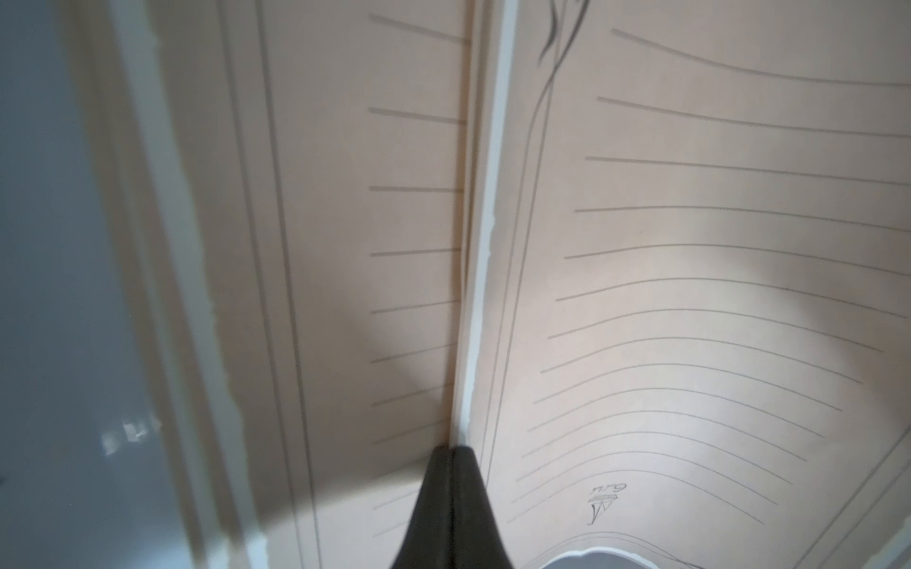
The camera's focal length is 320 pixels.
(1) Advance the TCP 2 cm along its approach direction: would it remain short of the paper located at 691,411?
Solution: yes
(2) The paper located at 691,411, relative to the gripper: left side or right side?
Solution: Right.
